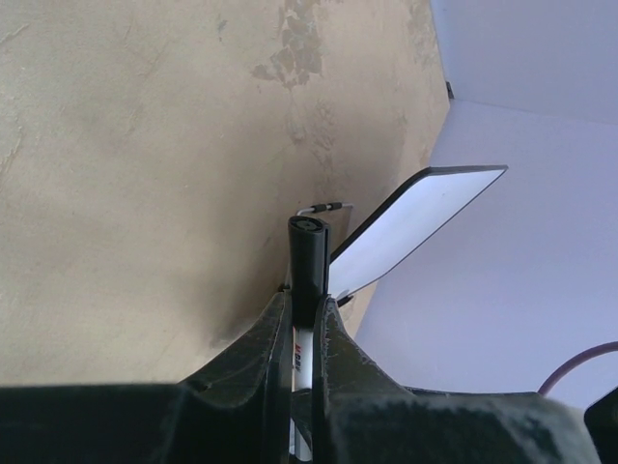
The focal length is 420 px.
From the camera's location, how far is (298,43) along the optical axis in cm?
43.3

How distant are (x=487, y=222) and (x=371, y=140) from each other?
355 mm

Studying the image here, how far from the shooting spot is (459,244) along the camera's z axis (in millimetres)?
849

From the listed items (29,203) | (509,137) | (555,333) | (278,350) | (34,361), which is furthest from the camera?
(509,137)

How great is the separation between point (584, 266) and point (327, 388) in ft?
2.75

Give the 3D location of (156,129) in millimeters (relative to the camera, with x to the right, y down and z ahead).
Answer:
(-118, -80, 327)

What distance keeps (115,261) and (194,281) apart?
0.307 ft

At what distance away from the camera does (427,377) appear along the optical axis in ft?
2.61

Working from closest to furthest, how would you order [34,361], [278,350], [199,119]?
[278,350]
[34,361]
[199,119]

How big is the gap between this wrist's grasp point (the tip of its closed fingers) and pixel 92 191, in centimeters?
22.1

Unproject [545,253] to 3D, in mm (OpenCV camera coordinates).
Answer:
(454, 42, 773)

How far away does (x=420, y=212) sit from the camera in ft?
1.47

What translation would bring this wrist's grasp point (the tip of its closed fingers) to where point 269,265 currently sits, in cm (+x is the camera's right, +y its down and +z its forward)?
(-4.7, 1.6, 36.9)

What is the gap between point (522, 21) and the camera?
2.161 feet

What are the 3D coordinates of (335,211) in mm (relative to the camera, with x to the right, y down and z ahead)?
(40, -30, 612)

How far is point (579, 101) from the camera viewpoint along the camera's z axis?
0.77 metres

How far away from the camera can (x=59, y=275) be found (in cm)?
29.9

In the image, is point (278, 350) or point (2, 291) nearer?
point (278, 350)

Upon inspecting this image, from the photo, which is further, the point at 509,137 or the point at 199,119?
the point at 509,137

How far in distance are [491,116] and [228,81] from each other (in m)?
0.72

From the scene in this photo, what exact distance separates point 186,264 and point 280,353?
32.3cm

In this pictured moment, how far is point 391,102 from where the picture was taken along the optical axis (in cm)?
66.3

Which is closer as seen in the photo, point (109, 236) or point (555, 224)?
point (109, 236)

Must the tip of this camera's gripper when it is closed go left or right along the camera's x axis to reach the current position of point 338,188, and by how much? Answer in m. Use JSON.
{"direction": "right", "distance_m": 0.044}

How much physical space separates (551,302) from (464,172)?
0.47m

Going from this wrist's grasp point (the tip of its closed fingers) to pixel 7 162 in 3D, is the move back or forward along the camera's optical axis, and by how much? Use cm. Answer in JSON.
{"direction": "forward", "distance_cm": 10.3}

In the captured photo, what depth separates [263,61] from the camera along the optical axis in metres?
0.40
